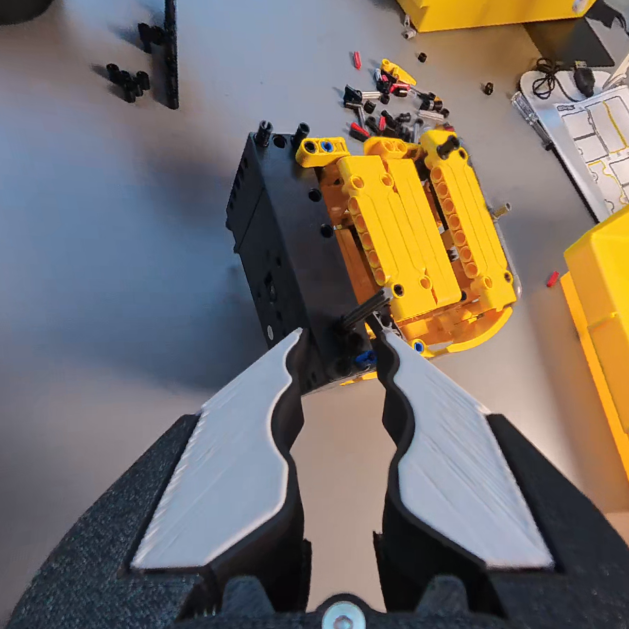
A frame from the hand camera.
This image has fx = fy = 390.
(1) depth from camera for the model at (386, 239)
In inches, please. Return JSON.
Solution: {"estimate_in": 6.6}
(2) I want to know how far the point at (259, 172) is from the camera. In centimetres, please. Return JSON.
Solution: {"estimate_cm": 17.1}
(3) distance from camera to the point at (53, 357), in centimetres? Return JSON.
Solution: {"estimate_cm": 21.6}
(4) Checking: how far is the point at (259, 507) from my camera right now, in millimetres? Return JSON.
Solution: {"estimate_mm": 68}
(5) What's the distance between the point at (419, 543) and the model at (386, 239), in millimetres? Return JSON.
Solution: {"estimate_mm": 127}
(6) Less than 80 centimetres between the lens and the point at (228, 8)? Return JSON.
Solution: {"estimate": true}
